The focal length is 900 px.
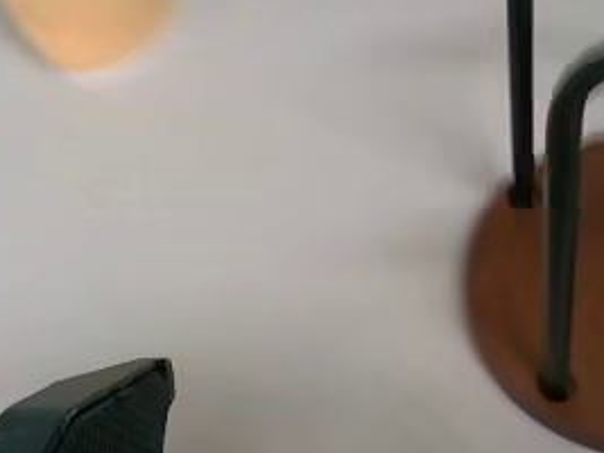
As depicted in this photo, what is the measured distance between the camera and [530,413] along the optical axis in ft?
0.74

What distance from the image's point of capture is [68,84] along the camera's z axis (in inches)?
13.67

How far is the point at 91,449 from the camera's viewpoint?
79 mm

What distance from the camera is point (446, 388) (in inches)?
9.28

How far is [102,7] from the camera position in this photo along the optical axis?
0.33 meters

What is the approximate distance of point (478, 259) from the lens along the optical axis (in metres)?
0.25

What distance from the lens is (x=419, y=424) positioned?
23.0 cm
